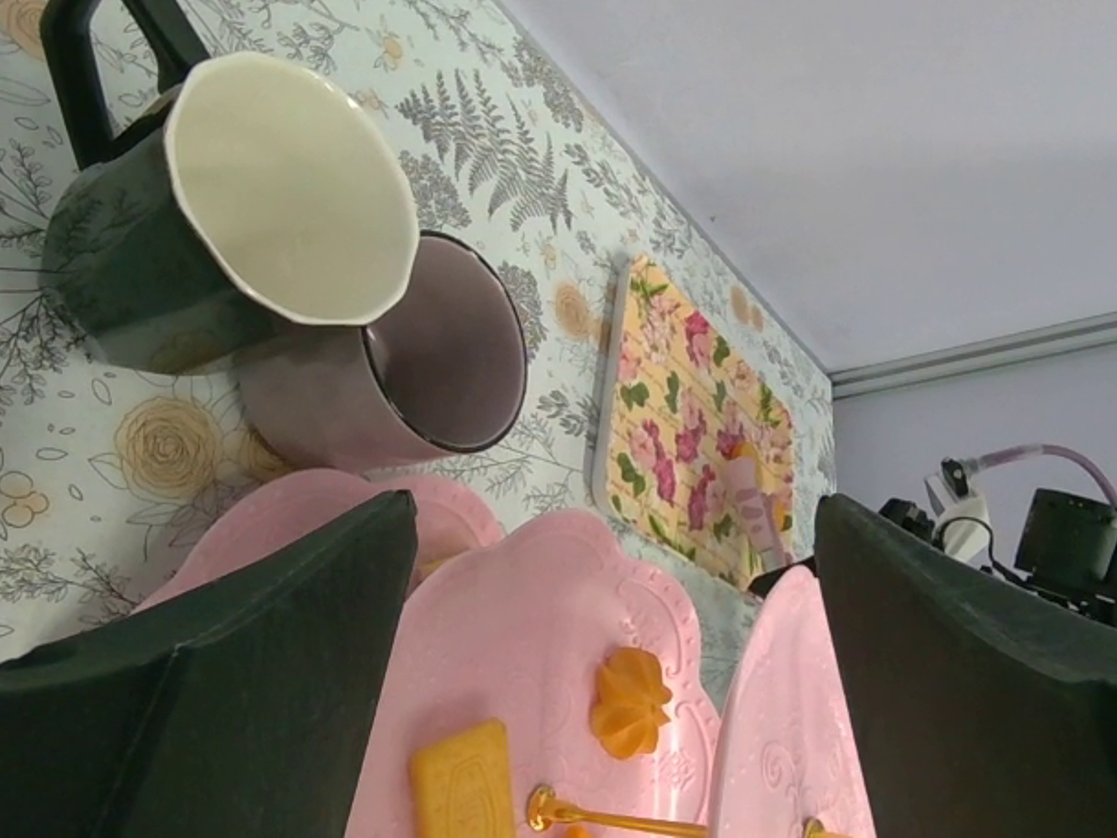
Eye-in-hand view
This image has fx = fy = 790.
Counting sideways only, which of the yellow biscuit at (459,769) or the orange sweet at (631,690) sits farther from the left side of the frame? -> the orange sweet
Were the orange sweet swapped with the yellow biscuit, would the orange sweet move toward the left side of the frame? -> yes
